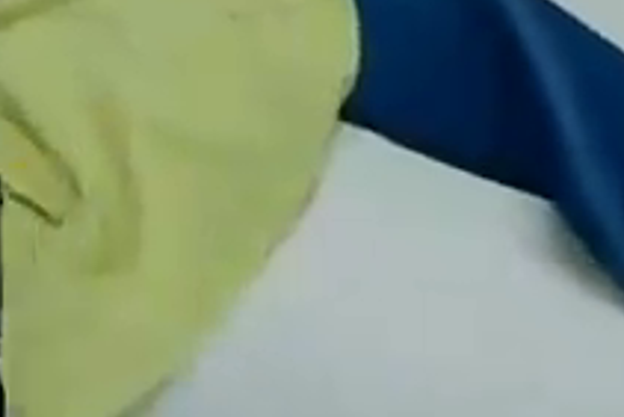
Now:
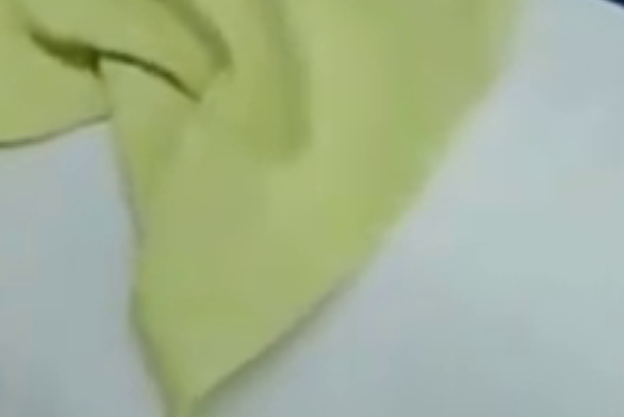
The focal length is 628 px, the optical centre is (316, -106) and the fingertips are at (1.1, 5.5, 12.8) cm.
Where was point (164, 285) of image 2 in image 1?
[24, 373]
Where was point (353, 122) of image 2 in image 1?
[181, 249]
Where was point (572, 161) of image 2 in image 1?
[374, 284]
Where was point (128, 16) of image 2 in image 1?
[0, 149]
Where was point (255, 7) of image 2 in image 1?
[105, 148]
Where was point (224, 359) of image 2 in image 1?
out of view
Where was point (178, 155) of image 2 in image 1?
[38, 271]
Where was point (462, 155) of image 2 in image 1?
[276, 278]
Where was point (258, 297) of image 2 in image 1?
[101, 384]
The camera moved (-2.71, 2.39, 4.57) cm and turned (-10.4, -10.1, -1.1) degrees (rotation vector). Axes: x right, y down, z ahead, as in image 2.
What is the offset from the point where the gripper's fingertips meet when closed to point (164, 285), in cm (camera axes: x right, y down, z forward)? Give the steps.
Same point in image 1: (24, 373)
Lens distortion: too large to triangulate
Estimated depth ~ 16.0 cm
Right of the camera ~ -4.6 cm
Down from the camera ~ 11.9 cm
Offset = (right, down, depth) - fingertips = (-4.6, 11.9, 16.0) - (1.1, 5.5, 12.8) = (-5.7, 6.4, 3.2) cm
Is that point where the fingertips would close? no
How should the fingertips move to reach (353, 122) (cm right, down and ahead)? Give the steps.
Same point in image 1: (181, 249)
Lens distortion: too large to triangulate
Estimated depth ~ 20.8 cm
Right of the camera ~ 1.3 cm
Down from the camera ~ 8.0 cm
Offset = (right, down, depth) - fingertips = (1.3, 8.0, 20.8) - (1.1, 5.5, 12.8) = (0.2, 2.5, 8.0) cm
Is that point where the fingertips would close? no
